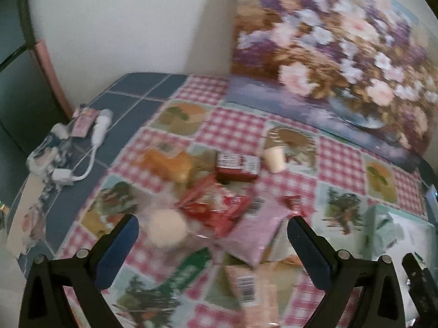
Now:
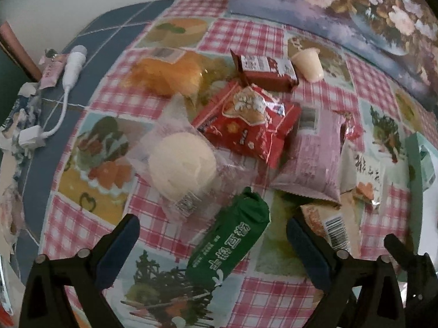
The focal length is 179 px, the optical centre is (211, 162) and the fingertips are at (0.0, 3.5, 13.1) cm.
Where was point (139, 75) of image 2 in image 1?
[147, 160]
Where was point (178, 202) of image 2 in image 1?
[162, 248]
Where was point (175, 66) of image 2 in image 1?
[171, 161]
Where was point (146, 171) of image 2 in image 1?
[146, 228]
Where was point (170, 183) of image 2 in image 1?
[158, 238]
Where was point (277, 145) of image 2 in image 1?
[226, 224]
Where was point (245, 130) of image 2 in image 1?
[207, 213]
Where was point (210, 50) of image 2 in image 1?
[203, 142]
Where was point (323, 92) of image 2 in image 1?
[283, 181]
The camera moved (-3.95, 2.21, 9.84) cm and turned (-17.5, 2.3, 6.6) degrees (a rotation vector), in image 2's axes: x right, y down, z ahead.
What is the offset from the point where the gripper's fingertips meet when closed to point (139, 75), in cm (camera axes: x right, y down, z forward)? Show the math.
In image 1: (147, 160)
Lens distortion: too large to triangulate
Estimated depth ≈ 17.4 cm
Right of the camera ≈ -8.1 cm
Down from the camera ≈ -9.9 cm
From the fingertips = (right, down, depth) − fingertips = (-8.1, -9.9, 17.4) − (0.0, 3.5, 13.1) = (-8.1, -13.4, 4.3) cm
Would the fingertips close on that exact spot? no
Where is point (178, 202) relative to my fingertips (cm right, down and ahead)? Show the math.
In image 1: (162, 248)
Lens distortion: too large to triangulate
Estimated depth ≈ 12.9 cm
Right of the camera = (x − centre x) × depth ÷ focal length = (178 − 211) × 12.9 ÷ 179 = -2.4 cm
Down from the camera = (y − centre y) × depth ÷ focal length = (202 − 162) × 12.9 ÷ 179 = 2.9 cm
From the fingertips = (right, down, depth) − fingertips = (-2.4, 2.9, 12.9) − (0.0, 3.5, 13.1) = (-2.4, -0.6, -0.2) cm
Would the fingertips close on that exact spot? maybe
